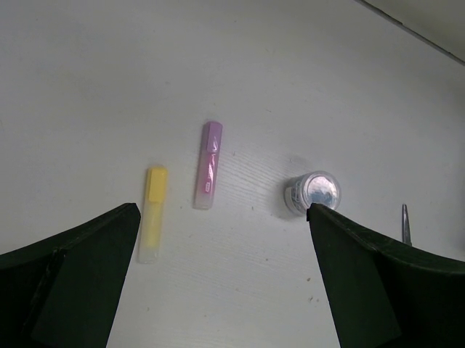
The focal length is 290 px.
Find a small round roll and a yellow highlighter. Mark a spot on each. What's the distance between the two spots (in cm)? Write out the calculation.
Small round roll: at (314, 192), depth ≈ 37.5 cm
Yellow highlighter: at (152, 214), depth ≈ 34.6 cm
Gap in the image plane ≈ 20.7 cm
Depth gap = 37.5 - 34.6 = 2.9 cm
Straight-line distance = √(gap in the image plane² + depth gap²) = √(20.7² + 2.9²) = 20.9 cm
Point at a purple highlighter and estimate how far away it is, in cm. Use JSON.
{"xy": [208, 165], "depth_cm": 37.4}
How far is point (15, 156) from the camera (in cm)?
32.2
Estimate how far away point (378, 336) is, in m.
0.08
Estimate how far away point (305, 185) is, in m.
0.37
